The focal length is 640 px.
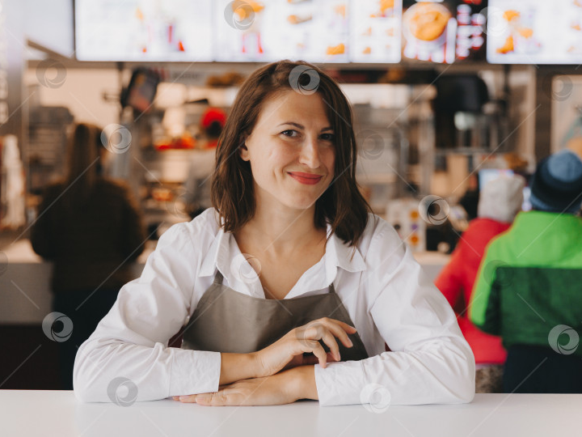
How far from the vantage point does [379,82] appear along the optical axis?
3.98 m

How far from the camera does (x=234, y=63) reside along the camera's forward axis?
3.85 meters

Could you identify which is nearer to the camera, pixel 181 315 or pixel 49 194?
pixel 181 315

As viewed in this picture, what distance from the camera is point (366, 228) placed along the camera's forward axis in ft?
4.99

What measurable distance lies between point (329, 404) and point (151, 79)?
3.09 m

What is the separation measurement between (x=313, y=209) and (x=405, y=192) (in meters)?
2.53

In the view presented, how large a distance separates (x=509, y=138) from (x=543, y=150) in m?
0.23

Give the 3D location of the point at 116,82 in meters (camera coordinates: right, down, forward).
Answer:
(-1.07, -0.83, 3.90)

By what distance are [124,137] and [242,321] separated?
2.71 m

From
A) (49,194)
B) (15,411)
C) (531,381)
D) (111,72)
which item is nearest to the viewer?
(15,411)

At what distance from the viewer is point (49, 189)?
3.11 meters

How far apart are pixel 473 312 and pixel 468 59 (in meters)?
2.16

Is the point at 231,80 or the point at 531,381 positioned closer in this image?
the point at 531,381

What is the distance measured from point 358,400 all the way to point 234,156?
2.23ft

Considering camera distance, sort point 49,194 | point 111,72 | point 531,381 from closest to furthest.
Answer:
point 531,381
point 49,194
point 111,72

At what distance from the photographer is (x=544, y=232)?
200 cm

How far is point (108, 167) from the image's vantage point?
3779 mm

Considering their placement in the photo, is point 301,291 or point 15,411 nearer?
point 15,411

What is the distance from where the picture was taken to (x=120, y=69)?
3865 mm

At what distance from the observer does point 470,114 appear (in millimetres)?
3983

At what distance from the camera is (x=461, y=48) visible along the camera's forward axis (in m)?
3.80

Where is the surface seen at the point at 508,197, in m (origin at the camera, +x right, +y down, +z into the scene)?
(0.84, -0.08, 2.45)

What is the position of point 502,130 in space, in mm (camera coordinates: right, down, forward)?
(1338, -555, 4022)
